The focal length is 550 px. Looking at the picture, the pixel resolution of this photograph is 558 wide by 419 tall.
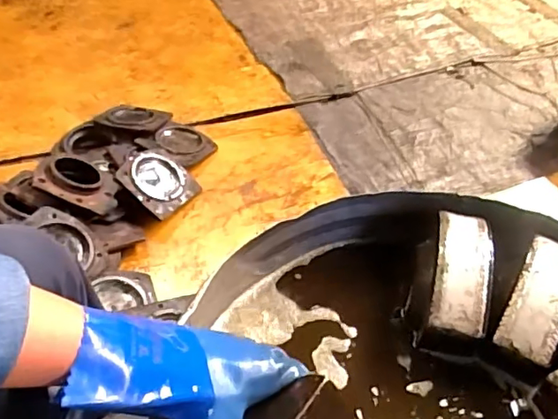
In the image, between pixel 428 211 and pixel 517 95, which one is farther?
pixel 517 95

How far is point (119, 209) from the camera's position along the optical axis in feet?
3.715

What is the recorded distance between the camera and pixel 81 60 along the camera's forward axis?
5.445 ft

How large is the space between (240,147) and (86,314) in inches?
37.84

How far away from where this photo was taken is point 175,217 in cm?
115.4

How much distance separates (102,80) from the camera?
152.3 centimetres

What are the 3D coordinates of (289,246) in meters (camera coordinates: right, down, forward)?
(0.012, 0.044, 0.666)

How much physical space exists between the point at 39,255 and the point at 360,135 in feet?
3.309

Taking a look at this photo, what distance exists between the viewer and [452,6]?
1.971 meters

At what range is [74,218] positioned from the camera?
0.989 meters

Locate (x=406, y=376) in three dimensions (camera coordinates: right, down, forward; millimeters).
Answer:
(138, 180, 594)

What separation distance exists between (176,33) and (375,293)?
1.366m

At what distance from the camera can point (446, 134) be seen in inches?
55.48

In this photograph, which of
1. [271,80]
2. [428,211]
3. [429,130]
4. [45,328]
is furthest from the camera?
[271,80]

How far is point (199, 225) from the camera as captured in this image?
45.18 inches

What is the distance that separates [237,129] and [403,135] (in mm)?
419

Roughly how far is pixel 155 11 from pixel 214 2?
0.211m

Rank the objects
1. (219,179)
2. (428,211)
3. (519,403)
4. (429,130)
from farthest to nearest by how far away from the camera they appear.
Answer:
(429,130)
(219,179)
(428,211)
(519,403)

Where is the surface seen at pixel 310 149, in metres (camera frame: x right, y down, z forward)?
(0.077, -0.147, 1.352)

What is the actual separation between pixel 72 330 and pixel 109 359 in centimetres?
3.4

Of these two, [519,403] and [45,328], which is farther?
[519,403]

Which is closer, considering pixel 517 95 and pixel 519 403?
pixel 519 403

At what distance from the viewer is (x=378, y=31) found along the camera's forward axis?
1.799m
